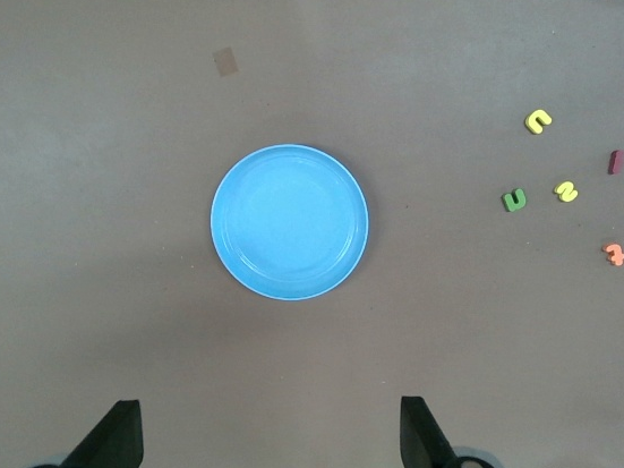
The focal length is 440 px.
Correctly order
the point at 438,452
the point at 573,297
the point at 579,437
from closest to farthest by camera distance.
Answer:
the point at 438,452
the point at 573,297
the point at 579,437

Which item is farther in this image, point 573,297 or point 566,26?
point 573,297

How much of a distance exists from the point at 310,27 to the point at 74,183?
0.362 m

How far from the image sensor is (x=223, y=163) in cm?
56.0

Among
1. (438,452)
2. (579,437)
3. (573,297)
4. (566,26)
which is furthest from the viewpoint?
(579,437)

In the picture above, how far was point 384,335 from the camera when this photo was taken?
0.603 m

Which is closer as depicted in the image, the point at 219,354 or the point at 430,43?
the point at 430,43

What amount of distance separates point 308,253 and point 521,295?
0.947 ft

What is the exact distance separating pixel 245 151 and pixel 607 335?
54.3 centimetres

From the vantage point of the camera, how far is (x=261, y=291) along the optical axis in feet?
1.876

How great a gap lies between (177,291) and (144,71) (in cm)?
28.7

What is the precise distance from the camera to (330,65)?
1.745 feet

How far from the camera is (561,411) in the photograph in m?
0.621

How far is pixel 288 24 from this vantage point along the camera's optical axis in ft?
1.716

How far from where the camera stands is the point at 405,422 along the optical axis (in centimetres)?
14.1

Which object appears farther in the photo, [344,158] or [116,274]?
[116,274]

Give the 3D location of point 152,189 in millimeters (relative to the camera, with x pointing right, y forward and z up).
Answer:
(-209, 570, 58)

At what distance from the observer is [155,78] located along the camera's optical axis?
54.0 centimetres

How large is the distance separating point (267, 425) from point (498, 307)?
1.208ft

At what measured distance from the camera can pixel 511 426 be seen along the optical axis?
0.628 meters

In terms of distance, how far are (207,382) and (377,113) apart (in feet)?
1.435

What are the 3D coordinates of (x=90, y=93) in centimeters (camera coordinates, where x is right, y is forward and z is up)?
(-27.9, 54.5, 17.7)

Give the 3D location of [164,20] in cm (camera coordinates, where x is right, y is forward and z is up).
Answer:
(-17.7, 52.5, 25.6)
